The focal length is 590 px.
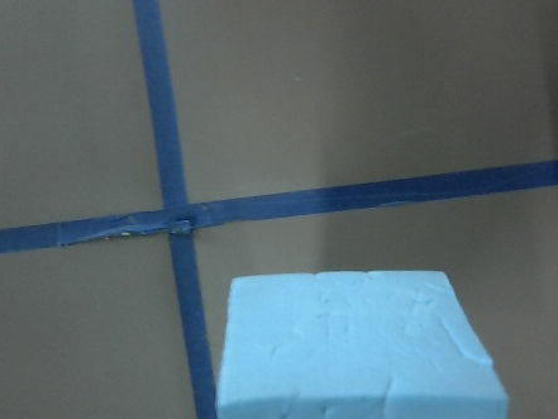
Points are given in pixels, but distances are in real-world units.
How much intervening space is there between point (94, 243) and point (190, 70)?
0.252 ft

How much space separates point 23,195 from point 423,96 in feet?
0.516

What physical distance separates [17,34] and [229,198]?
100mm

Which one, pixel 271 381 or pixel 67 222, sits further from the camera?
pixel 67 222

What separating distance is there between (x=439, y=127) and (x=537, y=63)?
41 mm

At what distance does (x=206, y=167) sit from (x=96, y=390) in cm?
10.3

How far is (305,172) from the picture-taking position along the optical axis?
0.730 ft

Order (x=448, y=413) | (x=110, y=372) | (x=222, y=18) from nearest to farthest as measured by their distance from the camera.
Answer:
(x=448, y=413), (x=222, y=18), (x=110, y=372)

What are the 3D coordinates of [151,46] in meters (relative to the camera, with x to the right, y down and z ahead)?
(-0.047, -0.060, 0.221)

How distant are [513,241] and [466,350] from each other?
0.108 meters

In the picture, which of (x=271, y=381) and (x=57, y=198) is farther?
(x=57, y=198)

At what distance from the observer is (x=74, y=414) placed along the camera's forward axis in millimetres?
244

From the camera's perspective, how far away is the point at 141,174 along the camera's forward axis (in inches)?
8.96

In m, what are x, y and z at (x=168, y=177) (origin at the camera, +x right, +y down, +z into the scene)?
(-0.042, -0.012, 0.227)

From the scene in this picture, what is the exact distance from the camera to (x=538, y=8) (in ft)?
0.685

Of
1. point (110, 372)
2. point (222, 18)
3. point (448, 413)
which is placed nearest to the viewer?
point (448, 413)

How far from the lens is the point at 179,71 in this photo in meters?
0.222

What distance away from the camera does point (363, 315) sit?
137mm

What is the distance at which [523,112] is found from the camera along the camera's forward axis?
214 millimetres

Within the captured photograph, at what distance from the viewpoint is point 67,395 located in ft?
0.796

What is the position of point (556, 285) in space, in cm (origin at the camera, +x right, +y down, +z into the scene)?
(10.6, 2.9, 22.0)

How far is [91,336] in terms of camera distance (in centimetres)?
23.7

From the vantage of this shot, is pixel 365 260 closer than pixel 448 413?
No
